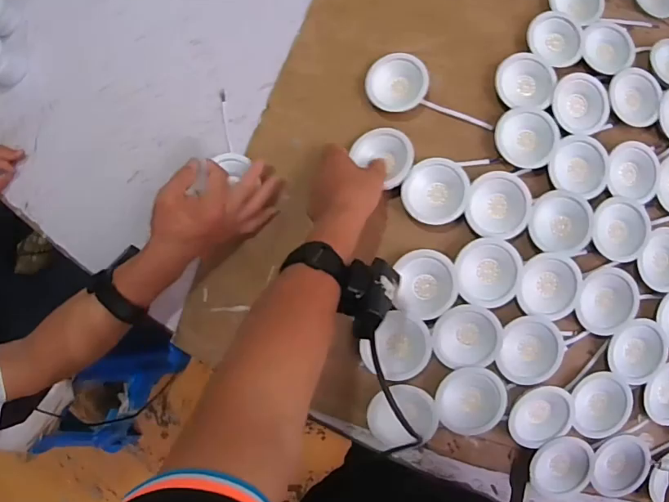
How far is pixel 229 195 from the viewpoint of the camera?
515 mm

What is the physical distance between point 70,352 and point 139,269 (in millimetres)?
122

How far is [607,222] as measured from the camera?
50.8 centimetres

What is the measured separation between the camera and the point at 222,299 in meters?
0.572

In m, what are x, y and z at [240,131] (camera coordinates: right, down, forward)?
(-0.116, -0.146, 0.600)

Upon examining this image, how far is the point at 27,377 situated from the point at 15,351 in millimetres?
32

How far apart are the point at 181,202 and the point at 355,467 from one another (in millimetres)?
490

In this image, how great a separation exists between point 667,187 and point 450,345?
0.319 m

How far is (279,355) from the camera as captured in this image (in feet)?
1.040

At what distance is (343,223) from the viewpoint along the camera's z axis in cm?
43.4

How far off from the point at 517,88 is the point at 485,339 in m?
0.286

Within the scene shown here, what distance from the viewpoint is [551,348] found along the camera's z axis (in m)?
0.488

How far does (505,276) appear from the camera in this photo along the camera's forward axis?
50.9 cm

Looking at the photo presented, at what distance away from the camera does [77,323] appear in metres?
0.472

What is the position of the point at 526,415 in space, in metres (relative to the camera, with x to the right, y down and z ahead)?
(0.202, 0.182, 0.492)

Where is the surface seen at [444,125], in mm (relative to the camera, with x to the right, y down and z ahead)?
(128, -143, 561)

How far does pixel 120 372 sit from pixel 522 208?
873mm

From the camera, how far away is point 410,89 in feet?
1.809
